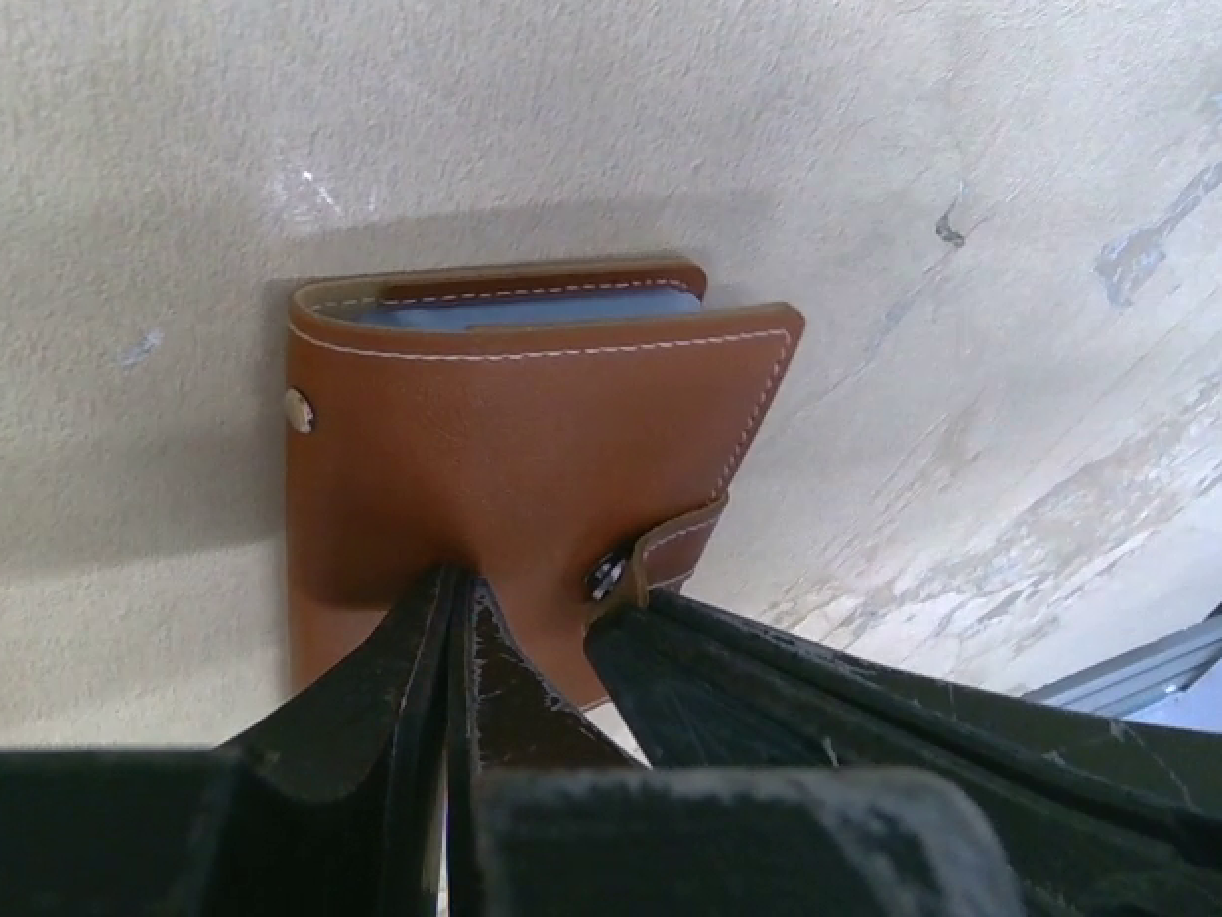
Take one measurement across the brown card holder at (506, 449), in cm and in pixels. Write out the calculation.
Real size ≈ 7.7 cm
Edges: (286, 476), (726, 483)
Apparent size = √((726 - 286)² + (483 - 476)²) = 440 px
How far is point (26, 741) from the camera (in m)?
0.152
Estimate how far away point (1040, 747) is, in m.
0.115
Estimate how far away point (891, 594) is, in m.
0.279
